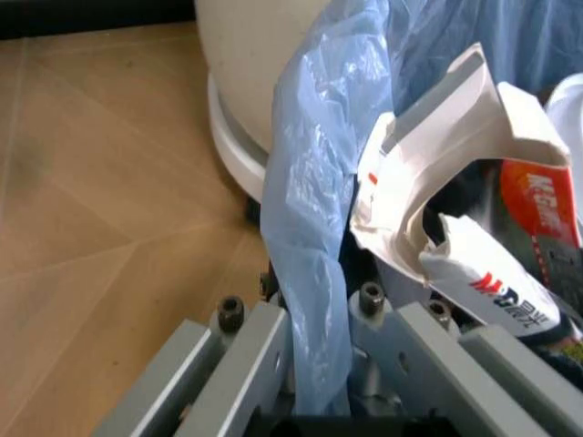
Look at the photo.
**I need the actual distance from the spot at pixel <133, 77> to the spot at pixel <81, 362>, not the on-screen one.
Options: 0.439 meters | 0.640 meters | 0.302 meters | 0.207 meters**
0.439 meters

**Estimate the camera's range to the spot at pixel <81, 362>.
Options: 0.192 meters | 0.401 meters**
0.401 meters

**Tell me the distance from the camera to the spot at pixel <73, 171>.
Options: 1.107 meters | 0.243 meters | 0.518 meters | 2.366 meters**
0.518 meters

**please estimate depth for the spot at pixel <194, 131>
Options: 0.943 meters | 2.429 meters | 0.587 meters | 1.513 meters**
0.587 meters

**Quick sanity check: the spot at pixel <133, 77> more than 1 meter out from the camera?
Options: Yes | No**
No

**Report the point-to-point distance between the spot at pixel <73, 171> and the spot at pixel <171, 297>.
Options: 0.262 meters | 0.498 meters**
0.262 meters

